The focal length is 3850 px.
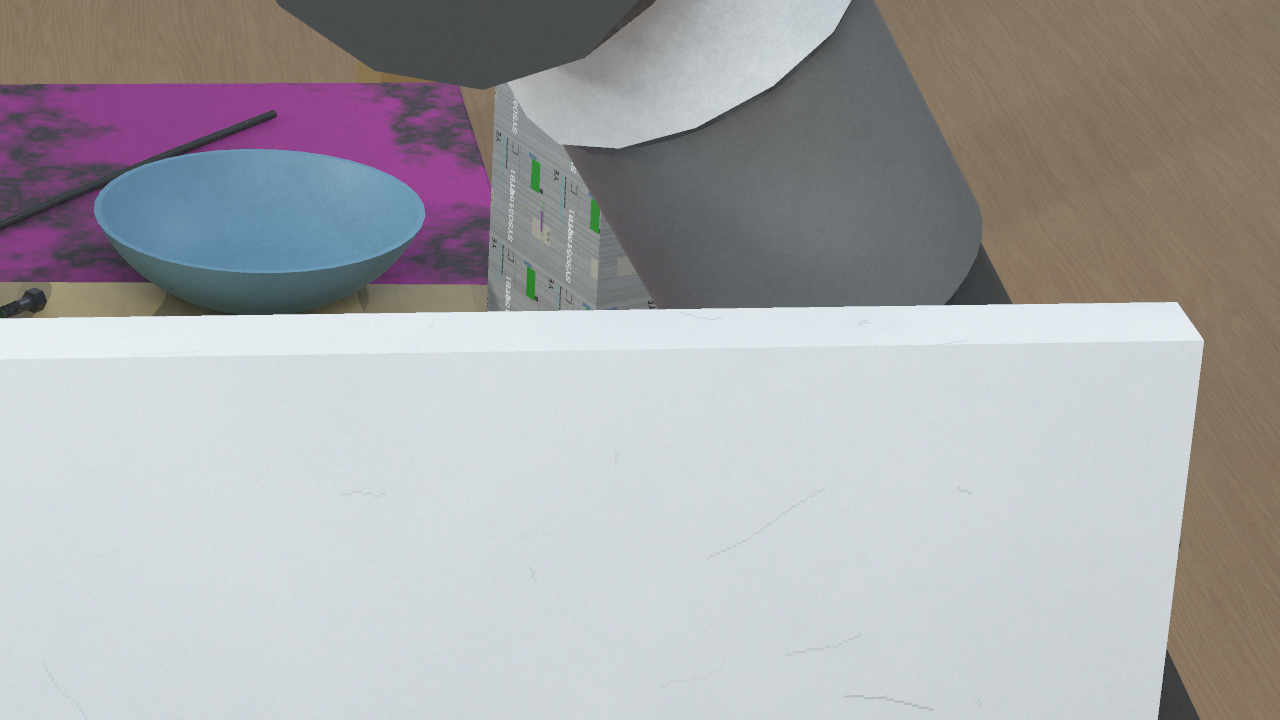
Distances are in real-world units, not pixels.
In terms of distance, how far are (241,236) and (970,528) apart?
1.02 metres

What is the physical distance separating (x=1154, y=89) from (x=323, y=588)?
3.21 metres

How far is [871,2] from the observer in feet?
2.69

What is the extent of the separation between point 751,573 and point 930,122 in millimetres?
108

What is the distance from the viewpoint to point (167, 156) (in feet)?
6.19

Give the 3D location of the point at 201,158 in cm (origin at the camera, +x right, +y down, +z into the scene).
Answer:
(-20.5, -9.4, 179.7)

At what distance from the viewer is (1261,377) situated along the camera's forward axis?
10.743 feet

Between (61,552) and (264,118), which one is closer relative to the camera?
(61,552)

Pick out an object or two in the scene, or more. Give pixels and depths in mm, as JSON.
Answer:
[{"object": "bolt", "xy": [26, 303], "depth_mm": 1707}]

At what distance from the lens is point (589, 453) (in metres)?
0.79

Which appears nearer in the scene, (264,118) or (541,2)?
(541,2)

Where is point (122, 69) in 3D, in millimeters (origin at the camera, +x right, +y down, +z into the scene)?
(-514, -289, 3819)

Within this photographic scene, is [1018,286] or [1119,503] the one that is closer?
[1119,503]

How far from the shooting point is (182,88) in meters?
1.99

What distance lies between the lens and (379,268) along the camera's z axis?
1.71 metres

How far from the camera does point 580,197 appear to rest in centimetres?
164.7

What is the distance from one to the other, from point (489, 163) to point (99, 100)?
1.68 meters

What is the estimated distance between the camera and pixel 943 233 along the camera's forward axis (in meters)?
0.83
